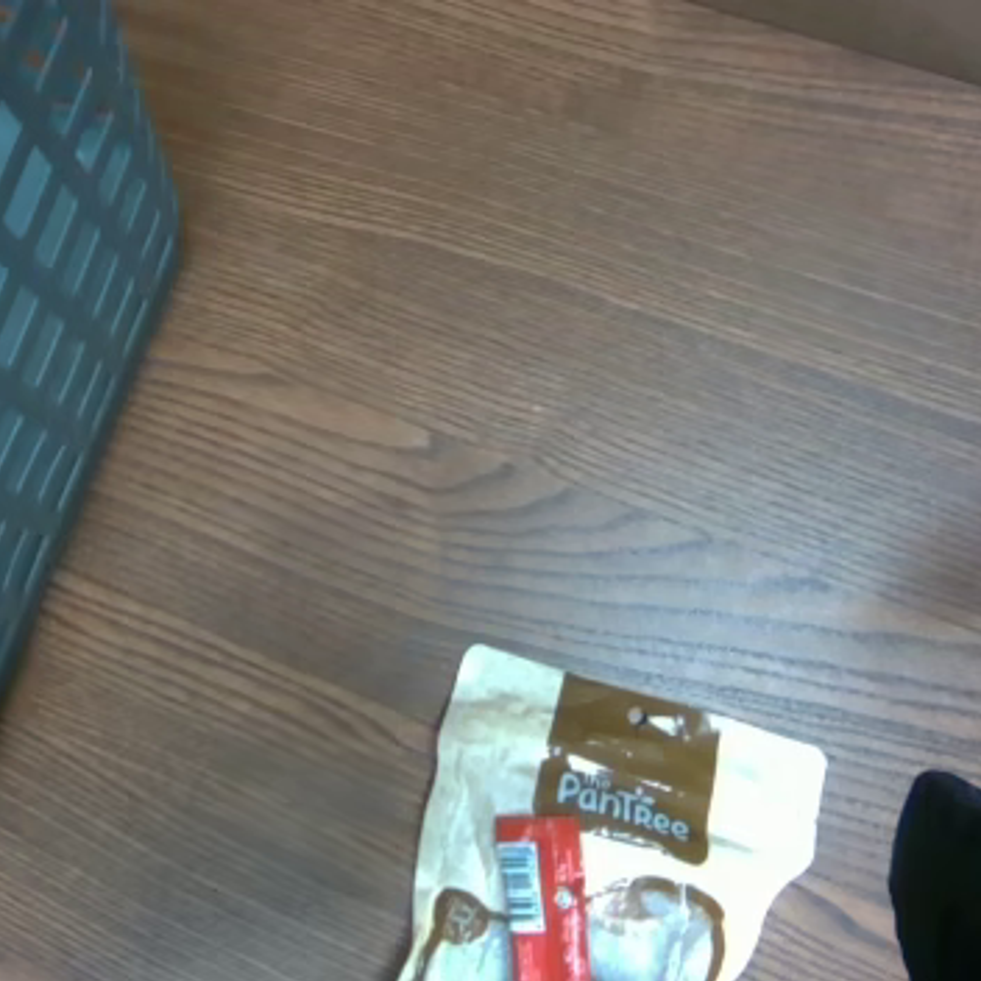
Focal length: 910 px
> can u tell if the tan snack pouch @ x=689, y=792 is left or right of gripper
right
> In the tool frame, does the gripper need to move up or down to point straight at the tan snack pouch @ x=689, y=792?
down
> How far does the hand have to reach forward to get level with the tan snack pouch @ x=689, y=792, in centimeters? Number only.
20.7
